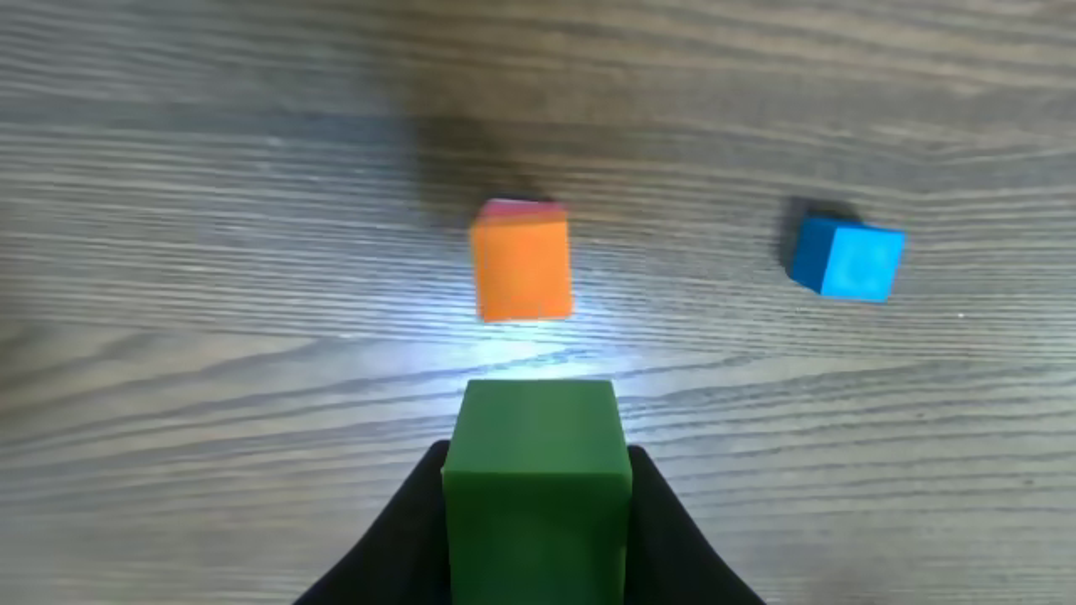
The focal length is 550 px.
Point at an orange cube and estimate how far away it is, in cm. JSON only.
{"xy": [523, 266], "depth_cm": 16.7}
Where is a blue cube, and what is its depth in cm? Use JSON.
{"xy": [844, 257], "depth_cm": 19.9}
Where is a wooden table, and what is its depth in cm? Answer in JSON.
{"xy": [204, 338], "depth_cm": 23.3}
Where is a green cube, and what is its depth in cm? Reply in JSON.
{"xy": [535, 462], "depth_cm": 7.8}
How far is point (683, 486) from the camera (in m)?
0.26
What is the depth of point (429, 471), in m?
0.08
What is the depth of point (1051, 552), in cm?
27.0
